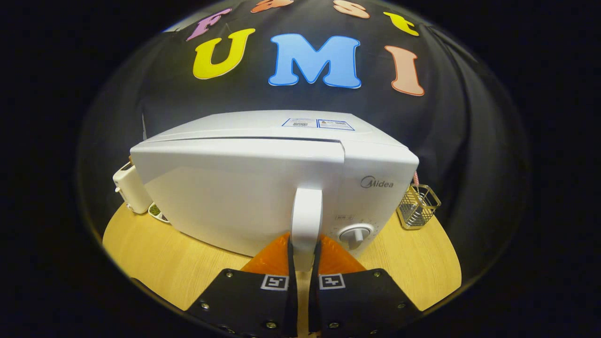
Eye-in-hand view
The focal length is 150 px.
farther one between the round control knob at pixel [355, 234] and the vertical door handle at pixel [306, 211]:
round control knob
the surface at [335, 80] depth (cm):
42.6
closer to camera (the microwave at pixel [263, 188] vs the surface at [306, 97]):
microwave at pixel [263, 188]
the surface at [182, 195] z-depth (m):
0.143
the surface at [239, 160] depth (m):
0.108
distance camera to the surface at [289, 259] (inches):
3.7
